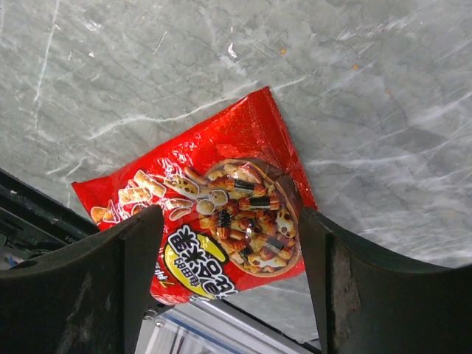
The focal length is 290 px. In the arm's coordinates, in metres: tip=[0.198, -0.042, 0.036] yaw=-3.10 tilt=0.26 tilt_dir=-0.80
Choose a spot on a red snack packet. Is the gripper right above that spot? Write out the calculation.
Red snack packet: at (228, 182)
Where the gripper would land: (238, 196)
Offset right in the picture ≈ -0.006 m
Offset up in the picture ≈ 0.006 m
Picture right, in the arm's axes = (cos(yaw), sin(yaw)) = (cos(-3.10), sin(-3.10)) = (-0.999, -0.042)
Picture up, in the arm's axes = (-sin(yaw), cos(yaw)) = (0.042, -0.999)
Move = offset right * picture right + offset up * picture up = -0.006 * (-0.999, -0.042) + 0.006 * (0.042, -0.999) = (0.006, -0.006) m
Goal = tip + move = (0.198, -0.042) + (0.006, -0.006) = (0.204, -0.048) m
Distance to move = sqrt(0.006^2 + (-0.006)^2) = 0.008 m
Lined up (within 0.02 m)? 0.008 < 0.02, so yes
